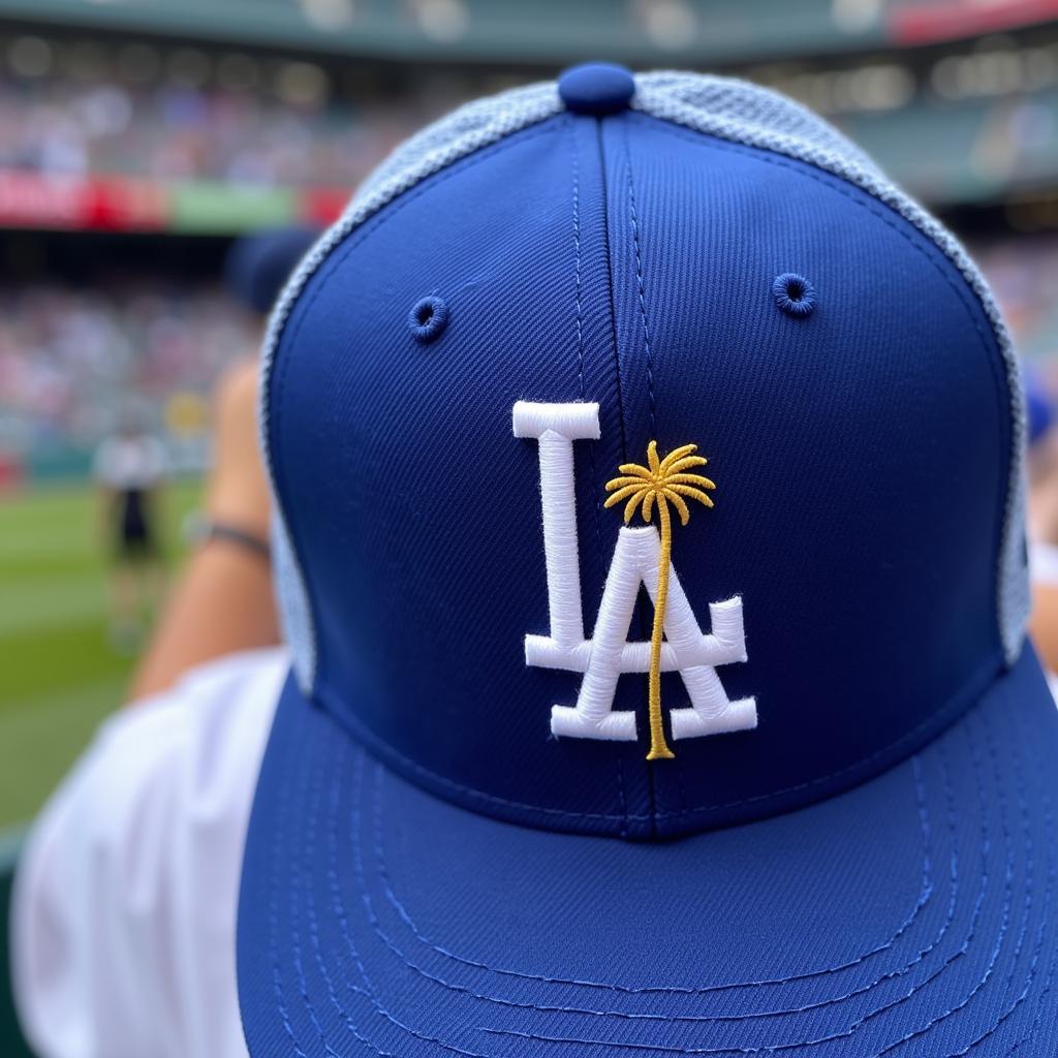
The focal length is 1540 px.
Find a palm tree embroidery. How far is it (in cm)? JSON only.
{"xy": [646, 498], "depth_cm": 32.3}
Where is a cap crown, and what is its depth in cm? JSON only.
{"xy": [671, 370], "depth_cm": 32.2}
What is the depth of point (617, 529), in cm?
32.7
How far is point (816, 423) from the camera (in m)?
0.328
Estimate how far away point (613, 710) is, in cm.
33.8
